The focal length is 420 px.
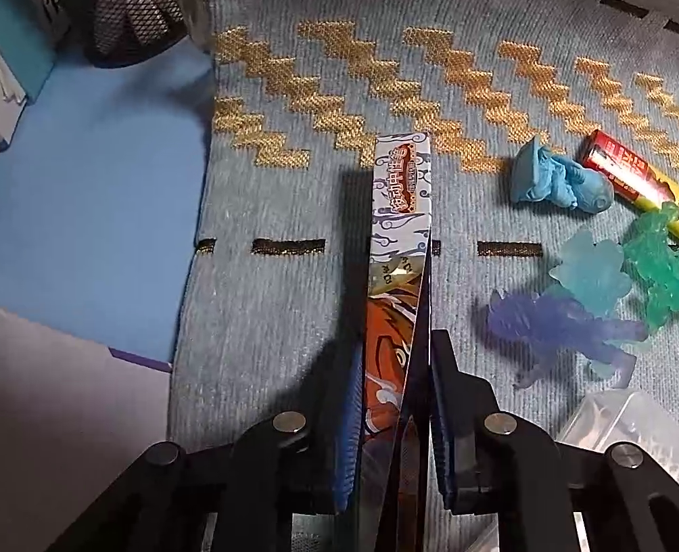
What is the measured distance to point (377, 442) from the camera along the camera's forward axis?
105 mm

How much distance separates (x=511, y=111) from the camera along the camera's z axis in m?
0.155

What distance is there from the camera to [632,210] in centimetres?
14.8

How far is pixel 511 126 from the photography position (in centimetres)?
15.6

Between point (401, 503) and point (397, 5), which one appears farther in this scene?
point (397, 5)

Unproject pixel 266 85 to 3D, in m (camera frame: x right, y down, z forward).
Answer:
(-0.030, -0.072, 0.147)

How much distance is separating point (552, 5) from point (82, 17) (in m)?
0.222

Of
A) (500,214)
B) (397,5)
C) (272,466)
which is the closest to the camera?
(272,466)

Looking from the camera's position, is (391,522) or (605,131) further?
(605,131)

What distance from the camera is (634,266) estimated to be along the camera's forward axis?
0.447 feet

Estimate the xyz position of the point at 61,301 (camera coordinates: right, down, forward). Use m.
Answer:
(-0.112, 0.013, 0.139)

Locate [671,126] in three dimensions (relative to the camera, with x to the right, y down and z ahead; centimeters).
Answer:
(16.5, -7.3, 14.9)

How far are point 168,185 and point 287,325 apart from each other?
0.075 metres

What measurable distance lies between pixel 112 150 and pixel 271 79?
0.080 m

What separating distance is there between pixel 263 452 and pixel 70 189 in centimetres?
15.1

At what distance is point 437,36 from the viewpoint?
138mm

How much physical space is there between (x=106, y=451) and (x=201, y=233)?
0.086 metres

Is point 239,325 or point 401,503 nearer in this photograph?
point 401,503

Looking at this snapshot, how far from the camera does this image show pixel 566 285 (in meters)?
0.118

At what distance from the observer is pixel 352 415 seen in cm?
9.1

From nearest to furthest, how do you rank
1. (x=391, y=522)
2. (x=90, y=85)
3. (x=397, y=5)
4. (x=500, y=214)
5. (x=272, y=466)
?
(x=272, y=466), (x=391, y=522), (x=397, y=5), (x=500, y=214), (x=90, y=85)

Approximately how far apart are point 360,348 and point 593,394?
8.8cm

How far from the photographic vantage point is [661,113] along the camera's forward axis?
0.151 metres
